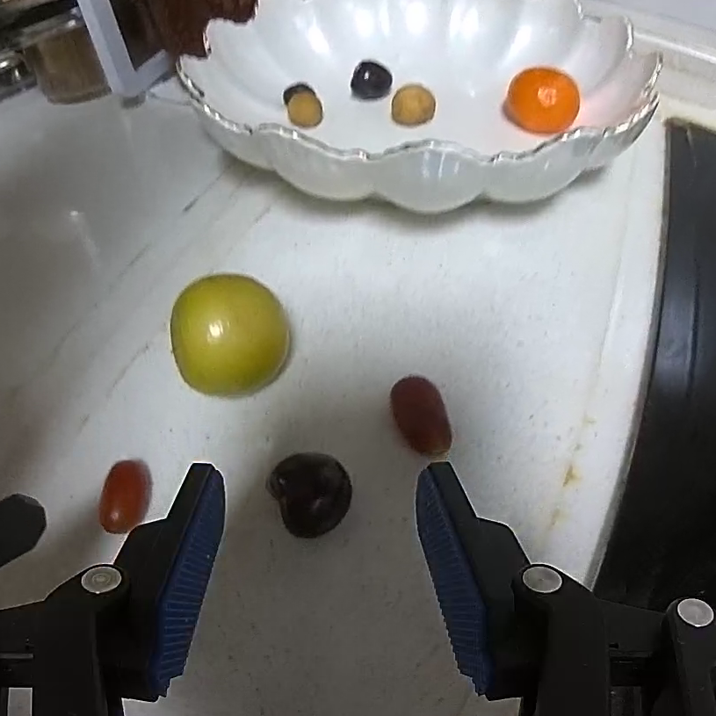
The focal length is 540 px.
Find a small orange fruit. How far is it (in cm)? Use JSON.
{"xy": [543, 97], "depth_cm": 27.5}
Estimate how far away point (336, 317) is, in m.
0.24
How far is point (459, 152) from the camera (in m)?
0.19
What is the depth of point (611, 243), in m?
0.24
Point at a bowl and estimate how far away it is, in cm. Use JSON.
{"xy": [460, 40], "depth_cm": 36.8}
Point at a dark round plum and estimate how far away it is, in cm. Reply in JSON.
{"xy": [309, 485], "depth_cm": 16.9}
